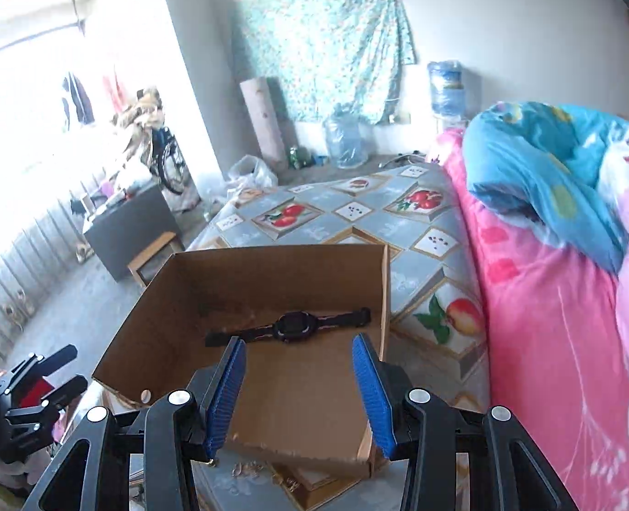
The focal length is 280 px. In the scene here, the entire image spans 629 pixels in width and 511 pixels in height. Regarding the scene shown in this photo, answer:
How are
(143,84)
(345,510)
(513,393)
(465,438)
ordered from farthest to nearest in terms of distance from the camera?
(143,84), (513,393), (345,510), (465,438)

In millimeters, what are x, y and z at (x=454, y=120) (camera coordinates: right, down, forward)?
(870, -848, 1452)

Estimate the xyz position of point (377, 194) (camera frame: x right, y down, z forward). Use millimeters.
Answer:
(122, -120, 534)

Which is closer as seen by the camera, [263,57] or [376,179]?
[376,179]

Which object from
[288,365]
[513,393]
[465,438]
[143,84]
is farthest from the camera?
[143,84]

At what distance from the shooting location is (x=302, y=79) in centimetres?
183.7

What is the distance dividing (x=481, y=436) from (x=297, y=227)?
45.8cm

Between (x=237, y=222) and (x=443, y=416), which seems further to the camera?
(x=237, y=222)

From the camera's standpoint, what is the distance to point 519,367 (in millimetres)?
198

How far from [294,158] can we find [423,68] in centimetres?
120.5

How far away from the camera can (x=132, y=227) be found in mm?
1263

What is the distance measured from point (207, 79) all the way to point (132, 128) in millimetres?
618

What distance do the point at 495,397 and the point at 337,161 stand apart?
1939 mm

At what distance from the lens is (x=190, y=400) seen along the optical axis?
69 millimetres

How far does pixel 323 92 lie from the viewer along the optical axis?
1.85 meters

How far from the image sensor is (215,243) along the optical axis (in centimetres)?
51.3

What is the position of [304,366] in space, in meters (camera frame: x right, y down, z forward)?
(-0.010, 0.115, 0.276)

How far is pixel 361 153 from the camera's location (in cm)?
190.9

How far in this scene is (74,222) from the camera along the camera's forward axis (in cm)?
167.9

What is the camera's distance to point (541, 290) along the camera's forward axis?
9.39 inches

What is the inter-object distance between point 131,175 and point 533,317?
1.79 meters

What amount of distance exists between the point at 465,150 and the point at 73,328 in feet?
5.81

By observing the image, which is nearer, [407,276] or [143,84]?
[407,276]
